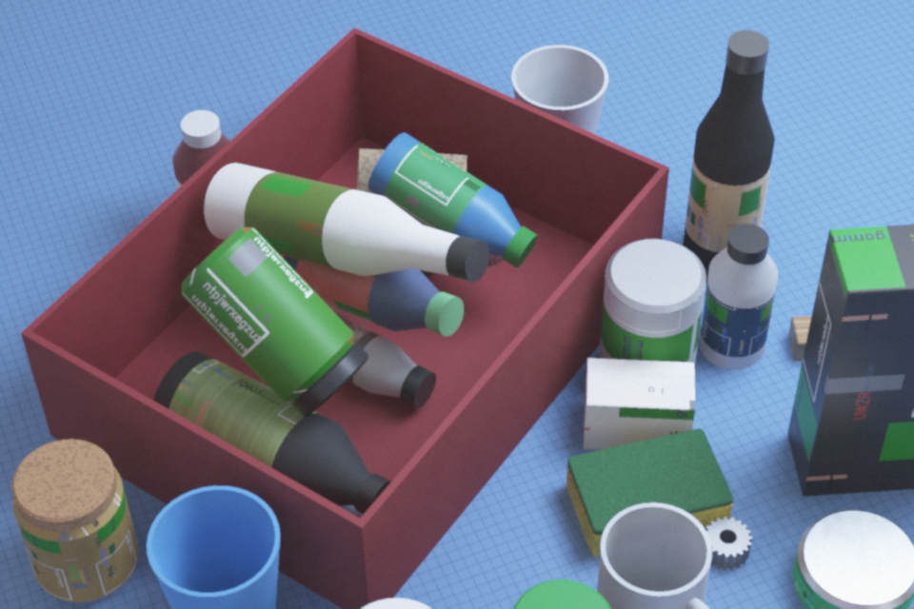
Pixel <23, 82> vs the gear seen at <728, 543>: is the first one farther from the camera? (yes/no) Yes.
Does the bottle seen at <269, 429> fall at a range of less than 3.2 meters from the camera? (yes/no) Yes.
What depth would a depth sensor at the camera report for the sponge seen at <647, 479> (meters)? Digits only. 1.31
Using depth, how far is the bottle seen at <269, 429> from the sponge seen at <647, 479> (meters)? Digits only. 0.27
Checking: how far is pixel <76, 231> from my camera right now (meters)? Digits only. 1.53
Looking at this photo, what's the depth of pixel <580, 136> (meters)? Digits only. 1.43
